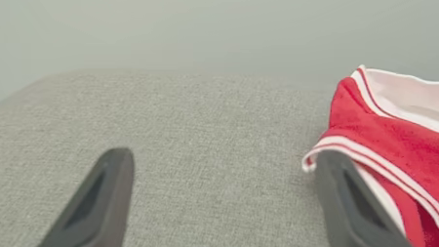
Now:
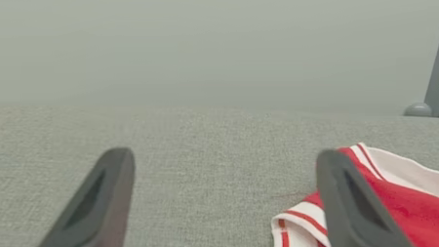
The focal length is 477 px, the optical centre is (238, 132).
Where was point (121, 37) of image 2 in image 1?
[246, 12]
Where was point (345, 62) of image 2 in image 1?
out of view
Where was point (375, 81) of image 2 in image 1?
out of view
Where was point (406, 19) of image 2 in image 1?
out of view
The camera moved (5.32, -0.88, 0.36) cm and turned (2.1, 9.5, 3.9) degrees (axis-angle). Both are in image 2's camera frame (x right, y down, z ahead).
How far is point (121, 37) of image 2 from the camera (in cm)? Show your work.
Same point in image 1: (246, 12)
Lens distortion: small
Without the rotation = (246, 12) rotated by (-2.1, -9.5, -3.9) degrees = (159, 32)
Disparity in x = 159 - 121 = 38 px
Pixels from centre = 159 - 238 = -79 px
Depth = (focal length * move right - pixels from centre * move ahead) / disparity = (477 * 5.32 - (-79) * 0.36) / 38 = (2537.64 - (-28.44)) / 38 = 2566.08 / 38 = 67.5 cm
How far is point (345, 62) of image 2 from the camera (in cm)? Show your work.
Same point in image 1: out of view, so can't triangulate
Depth ≈ 67.8 cm
